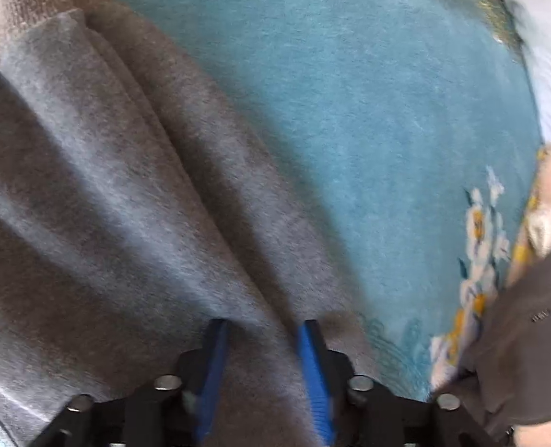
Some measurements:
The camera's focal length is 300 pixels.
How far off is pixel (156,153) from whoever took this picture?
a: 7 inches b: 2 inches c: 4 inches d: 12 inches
c
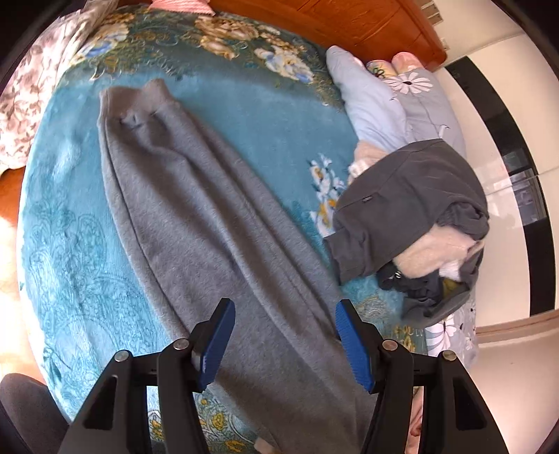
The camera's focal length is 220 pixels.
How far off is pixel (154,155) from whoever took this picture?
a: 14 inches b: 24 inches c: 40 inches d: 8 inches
d
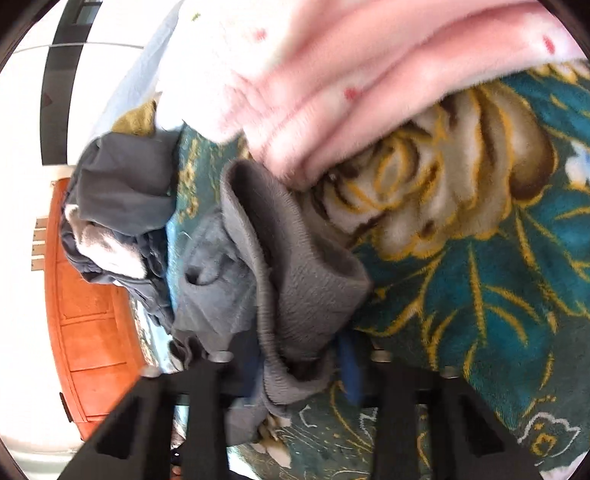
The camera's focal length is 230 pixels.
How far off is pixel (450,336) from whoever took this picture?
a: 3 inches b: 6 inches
a
